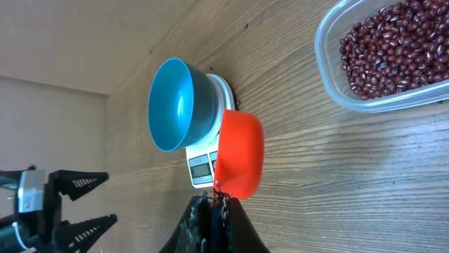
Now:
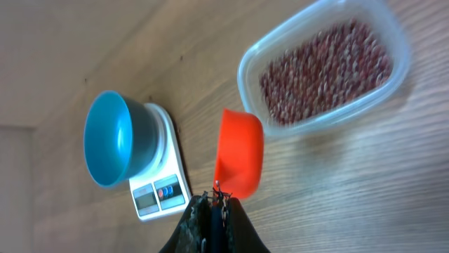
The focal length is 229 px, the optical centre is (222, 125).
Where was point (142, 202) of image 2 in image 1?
[196, 172]
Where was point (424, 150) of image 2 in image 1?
out of view
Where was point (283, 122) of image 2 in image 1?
[367, 97]
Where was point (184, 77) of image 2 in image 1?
[248, 47]
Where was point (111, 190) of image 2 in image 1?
[170, 155]
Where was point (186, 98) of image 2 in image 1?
[248, 68]
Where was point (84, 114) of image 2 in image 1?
[149, 83]
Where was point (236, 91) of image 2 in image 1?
[307, 61]
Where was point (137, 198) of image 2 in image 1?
[192, 167]
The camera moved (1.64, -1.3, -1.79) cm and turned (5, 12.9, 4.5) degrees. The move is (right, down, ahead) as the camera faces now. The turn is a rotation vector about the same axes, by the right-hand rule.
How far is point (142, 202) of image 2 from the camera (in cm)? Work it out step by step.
Match in image 1: (196, 172)
Lens distortion: small
With the camera's turn undone = (196, 172) rotated by (-5, -12.9, -4.5) degrees = (145, 201)
Parallax in x = 145 - 142 = 3 px, too small to triangulate
Depth ≈ 45.6 cm
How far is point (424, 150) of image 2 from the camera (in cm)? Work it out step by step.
Match in image 1: out of view, so can't triangulate
Depth ≈ 22.7 cm
